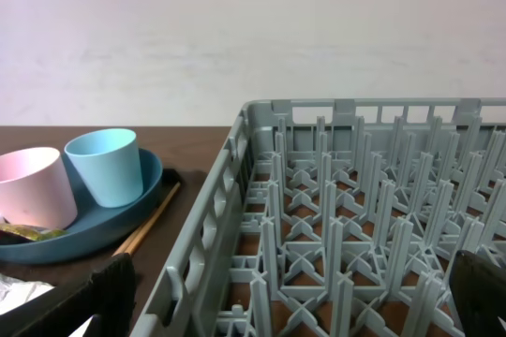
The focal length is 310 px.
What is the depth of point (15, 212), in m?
0.307
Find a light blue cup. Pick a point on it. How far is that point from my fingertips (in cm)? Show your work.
Where the fingertips would meet: pixel (295, 278), depth ≈ 9.5 cm
Light blue cup: pixel (114, 191), depth ≈ 36.6 cm
Ahead = object depth − fingertip depth = 36.6 − 9.5 = 27.1 cm
Right of the fingertips ≈ -21.9 cm
Down from the fingertips ≈ -0.6 cm
Straight-line distance = √(ahead² + right² + down²) = √(27.1² + (-21.9)² + (-0.6)²) = 34.8 cm
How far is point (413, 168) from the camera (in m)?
0.430
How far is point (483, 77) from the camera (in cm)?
54.9
